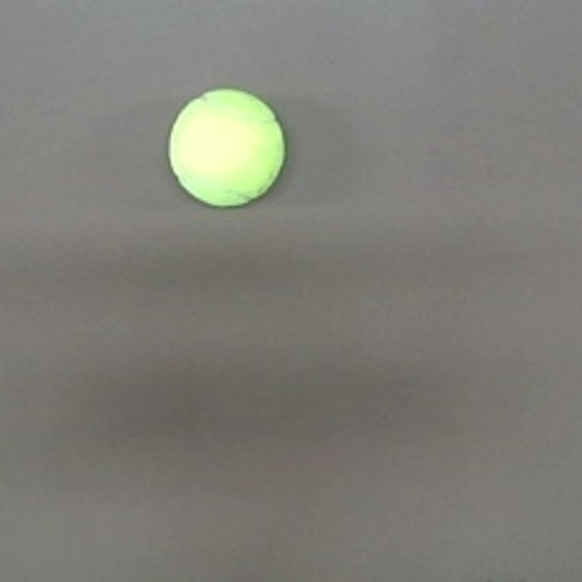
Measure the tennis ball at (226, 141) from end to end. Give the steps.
Actual size ≈ 6.5 cm
Endpoints: (226, 90), (226, 206)
Apparent size = 206 − 90 = 116 px
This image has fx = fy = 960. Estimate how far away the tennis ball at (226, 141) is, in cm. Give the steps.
Depth = focal length × actual size ÷ apparent size = 960 × 6.5 ÷ 116 = 53.8 cm
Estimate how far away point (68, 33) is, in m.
0.566
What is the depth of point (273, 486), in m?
0.623
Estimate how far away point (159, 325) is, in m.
0.603
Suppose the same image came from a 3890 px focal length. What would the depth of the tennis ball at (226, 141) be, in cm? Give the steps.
Depth = focal length × actual size ÷ apparent size = 3890 × 6.5 ÷ 116 = 218.0 cm
